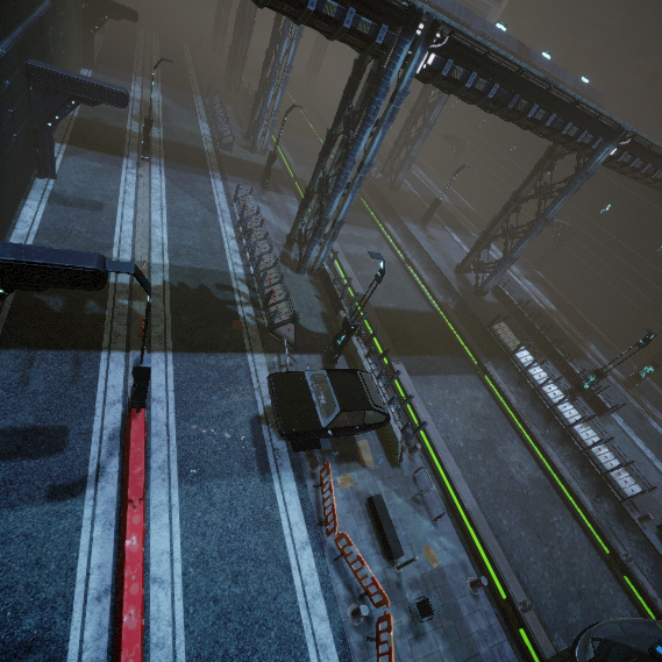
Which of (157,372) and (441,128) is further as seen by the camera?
(441,128)

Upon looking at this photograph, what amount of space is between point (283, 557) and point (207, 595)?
210 cm

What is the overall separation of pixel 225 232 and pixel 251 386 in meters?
10.1

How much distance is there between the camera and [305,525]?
11.3 m

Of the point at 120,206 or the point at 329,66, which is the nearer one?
the point at 120,206

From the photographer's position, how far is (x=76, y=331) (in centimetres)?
1241

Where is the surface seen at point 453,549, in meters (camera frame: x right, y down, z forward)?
(3.99, 7.16, 12.76)

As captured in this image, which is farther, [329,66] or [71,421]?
[329,66]

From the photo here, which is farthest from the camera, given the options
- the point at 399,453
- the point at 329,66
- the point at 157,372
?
the point at 329,66

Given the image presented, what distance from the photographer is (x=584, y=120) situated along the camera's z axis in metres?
18.0

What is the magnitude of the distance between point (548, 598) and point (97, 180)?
2689 centimetres

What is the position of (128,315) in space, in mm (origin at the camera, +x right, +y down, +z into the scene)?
(-7661, -595, 13740)

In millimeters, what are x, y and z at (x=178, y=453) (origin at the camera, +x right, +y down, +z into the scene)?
(-4584, 3633, 11143)

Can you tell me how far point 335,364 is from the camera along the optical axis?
53.9ft

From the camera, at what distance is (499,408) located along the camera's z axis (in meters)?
20.8

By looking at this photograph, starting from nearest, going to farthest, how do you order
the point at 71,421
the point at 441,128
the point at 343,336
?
the point at 71,421
the point at 343,336
the point at 441,128

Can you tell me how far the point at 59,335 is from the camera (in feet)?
39.6

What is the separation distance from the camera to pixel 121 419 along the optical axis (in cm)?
1114

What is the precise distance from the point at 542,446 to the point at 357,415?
11843mm

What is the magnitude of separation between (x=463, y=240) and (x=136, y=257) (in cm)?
2802

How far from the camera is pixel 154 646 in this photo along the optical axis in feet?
27.1

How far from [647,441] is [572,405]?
6.18 meters

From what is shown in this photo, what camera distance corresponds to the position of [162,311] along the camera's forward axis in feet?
47.6
